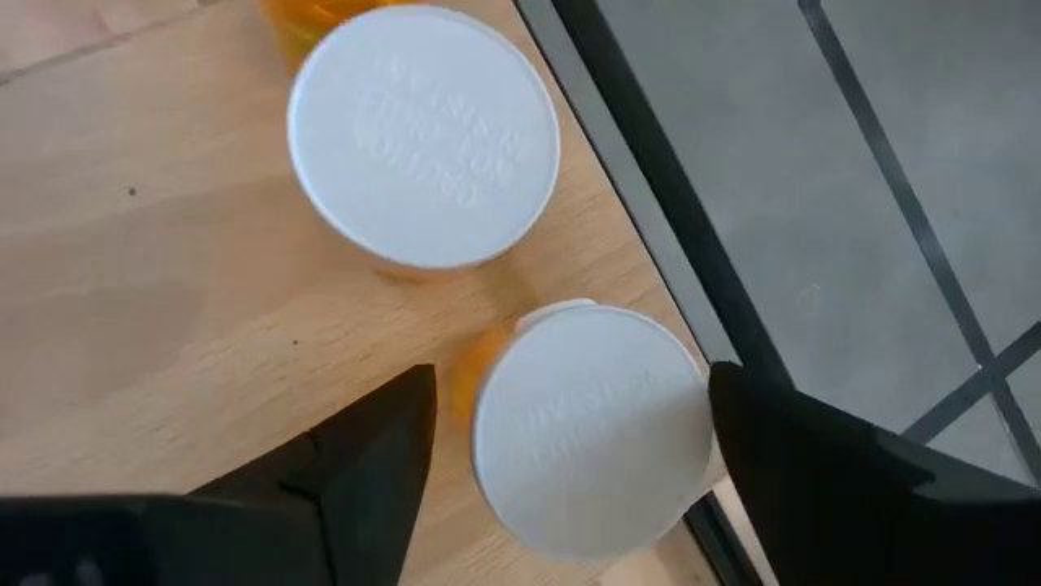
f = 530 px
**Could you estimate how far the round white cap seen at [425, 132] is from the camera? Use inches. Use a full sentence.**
The camera sees the round white cap seen at [425, 132] at a depth of 3.4 in.

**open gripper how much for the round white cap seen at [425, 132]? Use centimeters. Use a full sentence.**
The width of the round white cap seen at [425, 132] is 4.5 cm.

